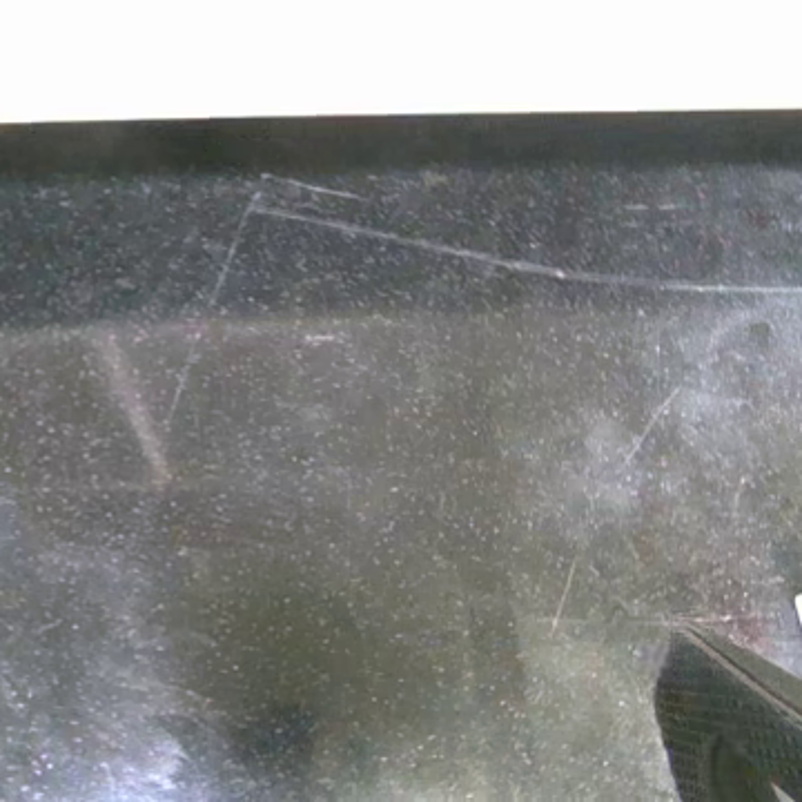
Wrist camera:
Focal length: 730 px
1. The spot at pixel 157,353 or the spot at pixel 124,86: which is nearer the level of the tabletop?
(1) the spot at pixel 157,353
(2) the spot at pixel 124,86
(1)
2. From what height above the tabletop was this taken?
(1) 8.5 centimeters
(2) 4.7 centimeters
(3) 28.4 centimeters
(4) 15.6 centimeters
(3)
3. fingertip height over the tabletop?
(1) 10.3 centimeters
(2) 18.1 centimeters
(2)
